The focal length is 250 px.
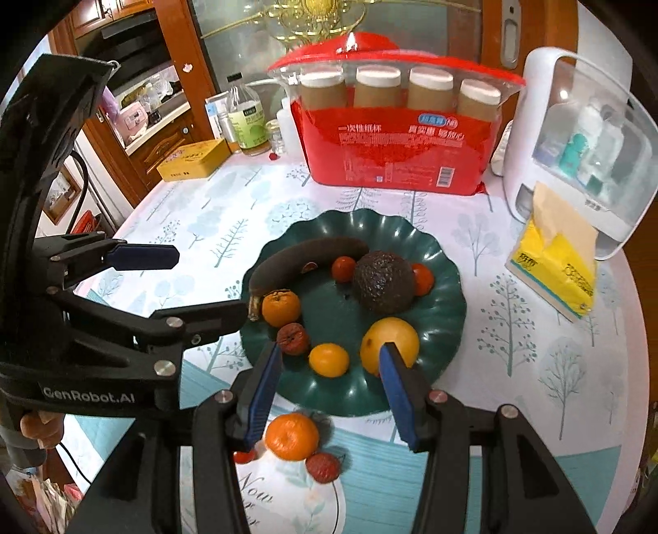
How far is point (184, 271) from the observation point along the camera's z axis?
33.0 cm

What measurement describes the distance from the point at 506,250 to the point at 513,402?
20.2 centimetres

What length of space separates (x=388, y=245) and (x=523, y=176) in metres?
0.22

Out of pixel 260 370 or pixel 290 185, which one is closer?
pixel 260 370

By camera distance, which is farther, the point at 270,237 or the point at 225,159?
the point at 225,159

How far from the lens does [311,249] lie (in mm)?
275

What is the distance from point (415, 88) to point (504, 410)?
0.32 metres

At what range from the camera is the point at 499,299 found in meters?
0.25

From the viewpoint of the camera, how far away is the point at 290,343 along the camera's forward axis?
8.91 inches

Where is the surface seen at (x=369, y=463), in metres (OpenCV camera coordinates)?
(0.036, 0.164, 0.183)

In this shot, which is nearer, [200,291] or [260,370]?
[260,370]

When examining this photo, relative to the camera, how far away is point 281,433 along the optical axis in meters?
0.18

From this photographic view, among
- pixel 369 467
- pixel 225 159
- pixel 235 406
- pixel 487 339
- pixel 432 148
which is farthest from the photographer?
pixel 225 159

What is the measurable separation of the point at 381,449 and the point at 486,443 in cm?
16.2

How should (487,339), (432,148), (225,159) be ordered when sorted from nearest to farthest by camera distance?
(487,339), (432,148), (225,159)

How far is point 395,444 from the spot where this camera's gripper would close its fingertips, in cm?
14.0

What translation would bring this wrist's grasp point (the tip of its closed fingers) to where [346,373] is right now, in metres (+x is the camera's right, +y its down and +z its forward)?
(0.015, 0.050, 0.099)

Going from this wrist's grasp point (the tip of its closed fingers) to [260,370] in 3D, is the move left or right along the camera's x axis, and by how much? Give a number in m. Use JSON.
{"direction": "left", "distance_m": 0.028}

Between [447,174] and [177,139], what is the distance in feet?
5.03

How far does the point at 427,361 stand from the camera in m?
0.21

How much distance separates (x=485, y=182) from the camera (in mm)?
362

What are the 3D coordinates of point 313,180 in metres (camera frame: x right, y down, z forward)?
(-0.028, -0.174, 0.402)

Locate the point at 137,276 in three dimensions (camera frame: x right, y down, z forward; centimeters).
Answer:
(-33.6, -1.1, 34.3)

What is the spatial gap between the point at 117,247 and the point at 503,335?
0.36m

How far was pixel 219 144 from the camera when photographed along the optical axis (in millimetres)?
468

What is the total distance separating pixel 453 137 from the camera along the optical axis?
0.825 feet

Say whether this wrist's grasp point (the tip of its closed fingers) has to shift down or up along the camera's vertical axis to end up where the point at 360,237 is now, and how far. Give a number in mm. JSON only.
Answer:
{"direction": "up", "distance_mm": 92}
